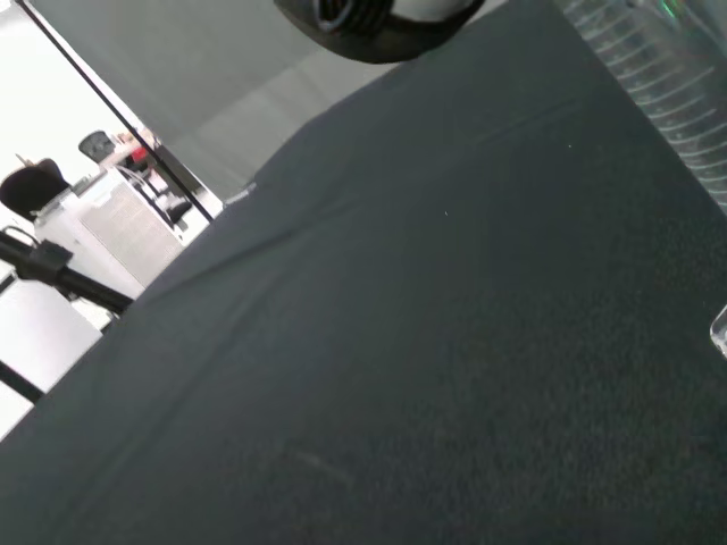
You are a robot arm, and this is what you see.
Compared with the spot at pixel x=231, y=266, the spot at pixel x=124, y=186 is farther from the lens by 2.042 m.
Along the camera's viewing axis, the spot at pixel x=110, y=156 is 6.153 m out.
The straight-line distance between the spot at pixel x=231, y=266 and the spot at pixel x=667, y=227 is 0.369 m.
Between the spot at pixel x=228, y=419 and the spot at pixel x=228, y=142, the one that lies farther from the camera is the spot at pixel x=228, y=142.
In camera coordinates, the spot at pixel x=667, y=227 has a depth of 0.225 m.
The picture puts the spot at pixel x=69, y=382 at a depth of 0.561 m.
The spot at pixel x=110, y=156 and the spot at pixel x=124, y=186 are 3.892 m apart.
